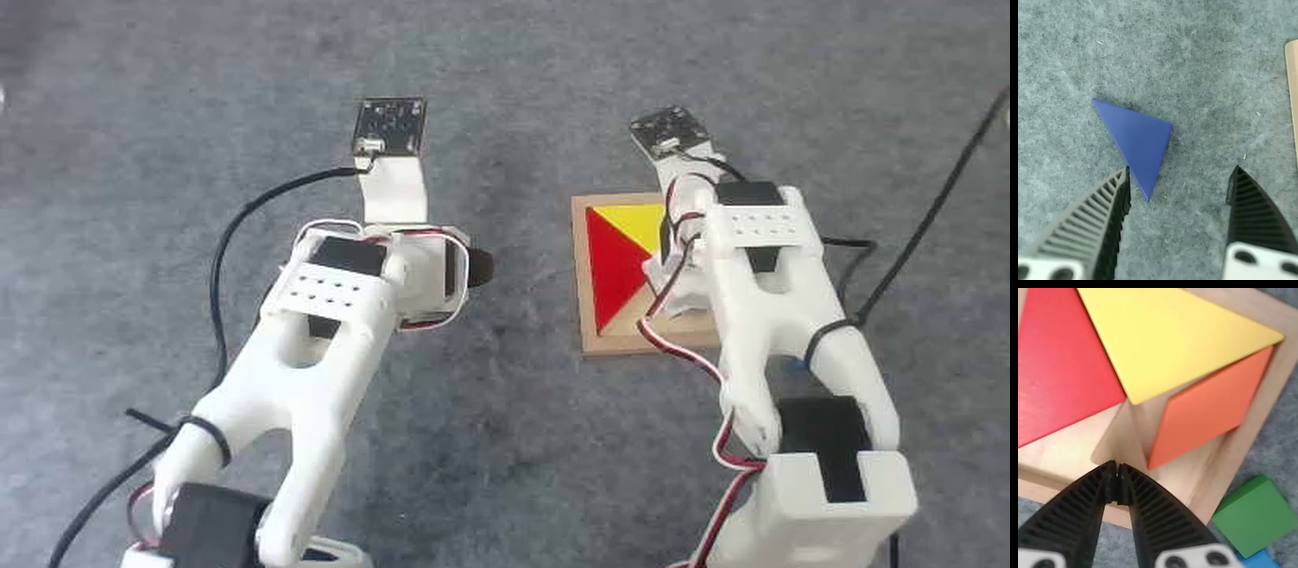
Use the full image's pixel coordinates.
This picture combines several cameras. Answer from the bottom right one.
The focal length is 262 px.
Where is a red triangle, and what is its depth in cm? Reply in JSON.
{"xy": [1056, 376], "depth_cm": 11.1}
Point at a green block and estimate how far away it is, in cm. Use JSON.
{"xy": [1254, 516], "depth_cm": 13.7}
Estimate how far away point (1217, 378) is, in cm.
11.4
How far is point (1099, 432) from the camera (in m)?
0.128
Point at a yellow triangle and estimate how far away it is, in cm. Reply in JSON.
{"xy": [1172, 335], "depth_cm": 10.8}
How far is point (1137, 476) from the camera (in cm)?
11.7
